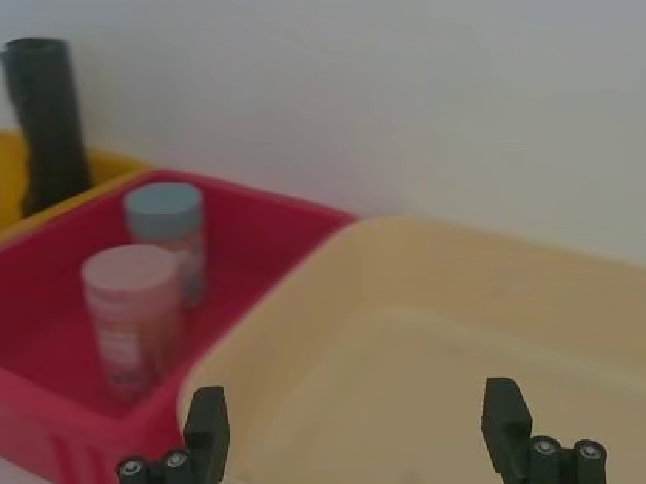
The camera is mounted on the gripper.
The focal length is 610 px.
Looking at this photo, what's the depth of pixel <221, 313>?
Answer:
About 42.5 cm.
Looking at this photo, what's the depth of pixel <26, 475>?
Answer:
About 29.9 cm.
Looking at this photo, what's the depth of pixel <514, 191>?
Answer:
About 37.6 cm.
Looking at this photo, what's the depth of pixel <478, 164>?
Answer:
About 38.0 cm.
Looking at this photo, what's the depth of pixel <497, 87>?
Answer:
About 35.5 cm.
